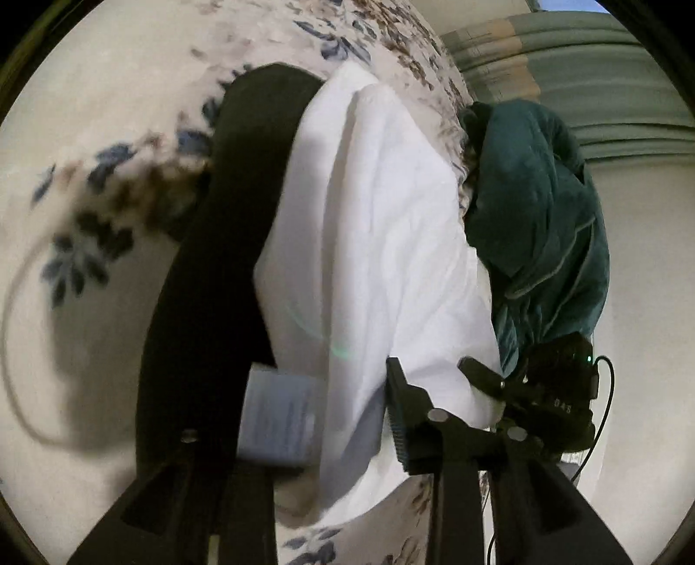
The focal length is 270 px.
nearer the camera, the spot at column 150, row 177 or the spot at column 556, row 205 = The spot at column 150, row 177.
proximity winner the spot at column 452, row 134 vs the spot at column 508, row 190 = The spot at column 508, row 190.
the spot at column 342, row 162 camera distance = 0.101 m.
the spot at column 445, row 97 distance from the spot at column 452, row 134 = 0.138 m.
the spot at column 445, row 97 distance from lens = 0.407 m.
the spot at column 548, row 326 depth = 0.531 m.
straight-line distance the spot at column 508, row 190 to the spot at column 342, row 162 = 0.342 m.
